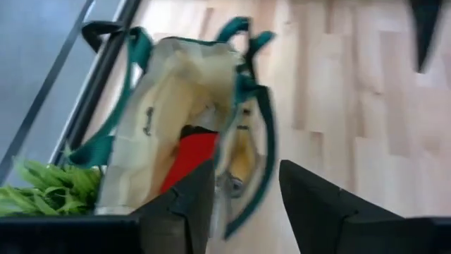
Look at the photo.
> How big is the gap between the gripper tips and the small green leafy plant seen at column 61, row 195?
17.7 cm
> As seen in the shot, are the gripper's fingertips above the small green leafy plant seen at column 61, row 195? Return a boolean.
True
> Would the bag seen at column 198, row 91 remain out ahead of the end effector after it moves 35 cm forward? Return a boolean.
False
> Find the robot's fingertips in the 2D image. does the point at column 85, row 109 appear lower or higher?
Higher
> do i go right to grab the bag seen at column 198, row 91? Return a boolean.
False
